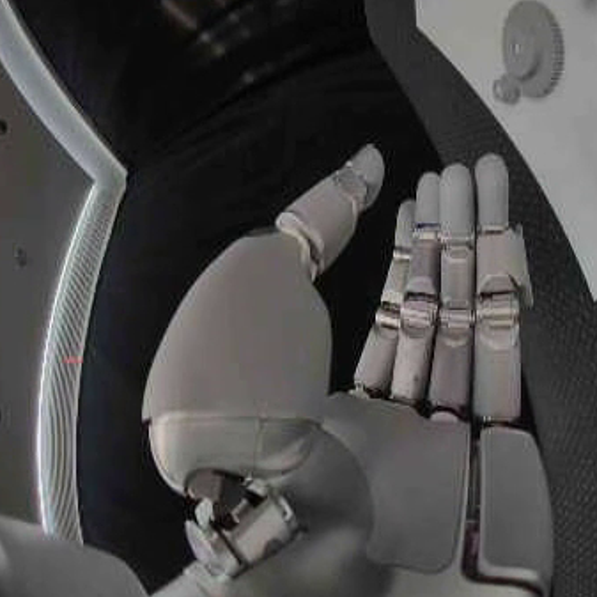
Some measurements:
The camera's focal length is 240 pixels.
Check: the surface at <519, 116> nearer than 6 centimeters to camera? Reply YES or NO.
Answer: NO.
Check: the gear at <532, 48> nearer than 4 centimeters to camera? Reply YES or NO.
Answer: NO.
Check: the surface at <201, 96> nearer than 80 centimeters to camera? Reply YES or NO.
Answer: NO.
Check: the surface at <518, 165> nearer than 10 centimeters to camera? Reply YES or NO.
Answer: NO.
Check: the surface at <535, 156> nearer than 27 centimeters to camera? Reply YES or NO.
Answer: YES.
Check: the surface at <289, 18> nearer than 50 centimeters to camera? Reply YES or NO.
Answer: NO.
